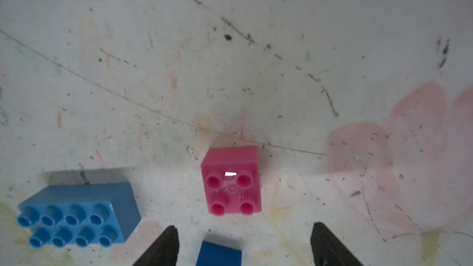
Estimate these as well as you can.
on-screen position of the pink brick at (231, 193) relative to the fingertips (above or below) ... above
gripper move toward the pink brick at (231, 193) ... 7 mm left, 11 mm up, 16 mm forward
